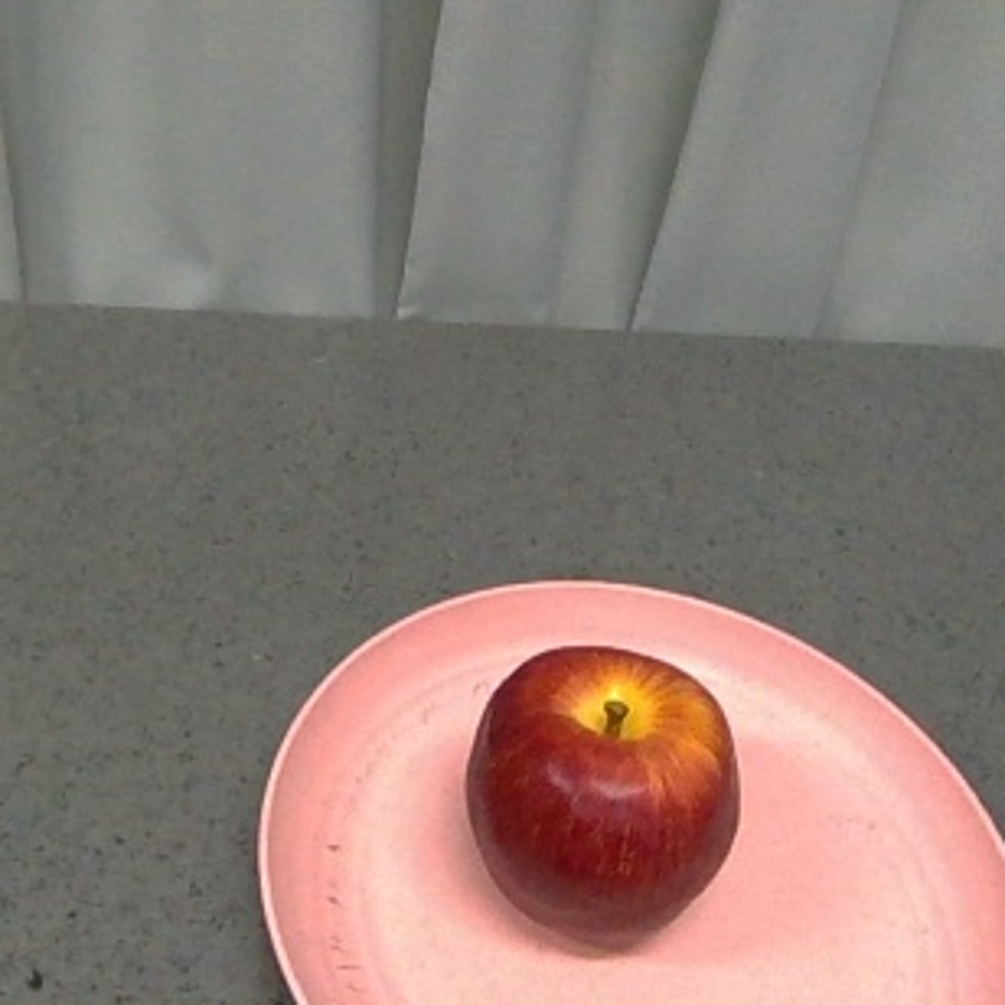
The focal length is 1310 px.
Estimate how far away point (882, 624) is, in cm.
52.2
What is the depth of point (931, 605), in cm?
53.4
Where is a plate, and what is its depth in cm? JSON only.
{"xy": [843, 1003], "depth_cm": 37.5}
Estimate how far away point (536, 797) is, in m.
0.355
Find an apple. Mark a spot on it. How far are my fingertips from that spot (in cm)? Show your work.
Where the fingertips would meet: pixel (482, 631), depth ≈ 10.2 cm
Apple: pixel (602, 758), depth ≈ 35.5 cm
Ahead = object depth − fingertip depth = 35.5 − 10.2 = 25.3 cm
Right of the fingertips ≈ 5.8 cm
Down from the fingertips ≈ 8.1 cm
Total distance = √(ahead² + right² + down²) = √(25.3² + 5.8² + 8.1²) = 27.2 cm
